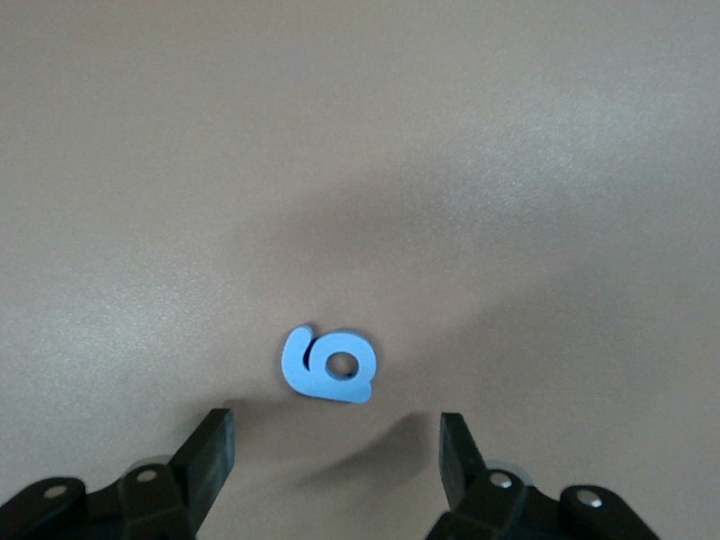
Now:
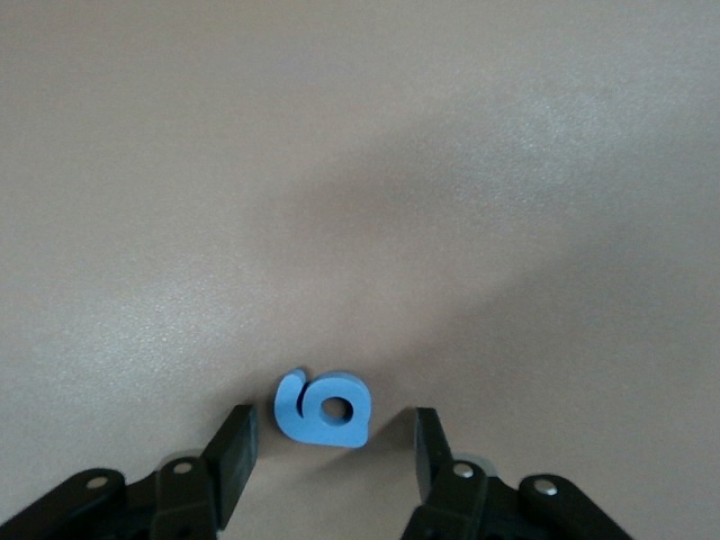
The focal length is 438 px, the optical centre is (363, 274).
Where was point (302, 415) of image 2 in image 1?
[308, 368]
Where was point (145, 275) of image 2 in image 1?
[161, 223]
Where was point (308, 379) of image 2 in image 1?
[316, 335]
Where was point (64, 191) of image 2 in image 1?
[85, 136]
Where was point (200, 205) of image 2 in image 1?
[221, 159]
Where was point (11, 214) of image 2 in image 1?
[29, 154]
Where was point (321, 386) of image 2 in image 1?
[329, 340]
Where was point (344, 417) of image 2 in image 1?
[349, 373]
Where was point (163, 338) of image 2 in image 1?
[174, 286]
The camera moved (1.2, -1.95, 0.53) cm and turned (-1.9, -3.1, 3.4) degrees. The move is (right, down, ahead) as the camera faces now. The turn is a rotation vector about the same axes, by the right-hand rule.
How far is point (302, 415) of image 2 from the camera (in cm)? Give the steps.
In image 1: (308, 368)
Lens distortion: small
With the camera's turn undone = (308, 368) rotated by (1.9, 3.1, -3.4) degrees = (337, 355)
Disparity in y = 355 - 415 = -60 px
Pixels from centre = 355 - 274 = 81 px
Depth = (focal length · move down - pixels from centre · move ahead) / disparity = (438 · (-1.95) - 81 · 0.53) / (-60) = (-854.1 - 42.93) / (-60) = -897.03 / (-60) = 15.0 cm
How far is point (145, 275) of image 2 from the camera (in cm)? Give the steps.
In image 1: (161, 223)
Lens distortion: small
With the camera's turn undone = (161, 223) rotated by (1.9, 3.1, -3.4) degrees = (185, 221)
Disparity in y = 221 - 275 = -54 px
Pixels from centre = 221 - 274 = -53 px
Depth = (focal length · move down - pixels from centre · move ahead) / disparity = (438 · (-1.95) - (-53) · 0.53) / (-54) = (-854.1 - (-28.09)) / (-54) = -826.01 / (-54) = 15.3 cm
